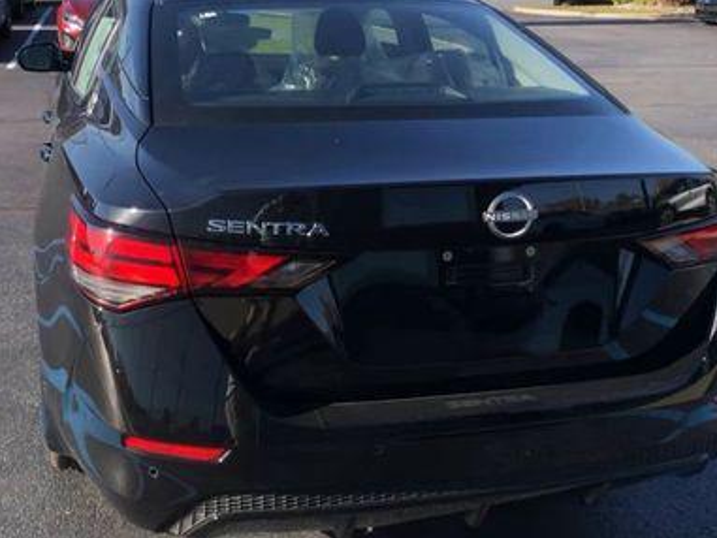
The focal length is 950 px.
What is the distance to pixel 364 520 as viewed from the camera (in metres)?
2.29

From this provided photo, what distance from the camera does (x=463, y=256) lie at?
2239 mm

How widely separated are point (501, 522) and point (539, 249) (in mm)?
1186

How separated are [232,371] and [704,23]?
28626 millimetres

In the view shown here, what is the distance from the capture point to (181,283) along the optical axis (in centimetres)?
212

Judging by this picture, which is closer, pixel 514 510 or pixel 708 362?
pixel 708 362

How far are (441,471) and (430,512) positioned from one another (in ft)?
0.40

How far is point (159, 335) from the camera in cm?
215

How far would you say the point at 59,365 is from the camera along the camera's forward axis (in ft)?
8.11

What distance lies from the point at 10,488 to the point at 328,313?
5.15 feet

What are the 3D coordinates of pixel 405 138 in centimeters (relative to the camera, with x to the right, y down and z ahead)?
(12, -35, 251)

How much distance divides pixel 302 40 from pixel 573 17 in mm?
29982

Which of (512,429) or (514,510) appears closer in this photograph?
(512,429)

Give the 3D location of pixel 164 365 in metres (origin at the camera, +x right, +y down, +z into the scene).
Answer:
(-0.45, 0.22, 2.16)

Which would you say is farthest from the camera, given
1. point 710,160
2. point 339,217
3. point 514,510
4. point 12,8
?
point 12,8

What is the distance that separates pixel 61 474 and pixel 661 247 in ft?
6.86

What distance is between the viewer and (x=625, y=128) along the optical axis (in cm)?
283

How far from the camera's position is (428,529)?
9.92 ft

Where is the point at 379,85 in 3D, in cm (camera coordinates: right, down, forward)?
(7, -59, 303)

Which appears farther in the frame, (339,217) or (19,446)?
(19,446)

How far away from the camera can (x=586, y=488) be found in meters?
2.46

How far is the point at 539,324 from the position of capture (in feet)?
7.77

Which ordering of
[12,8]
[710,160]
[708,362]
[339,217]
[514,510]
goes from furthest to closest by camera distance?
[12,8], [710,160], [514,510], [708,362], [339,217]
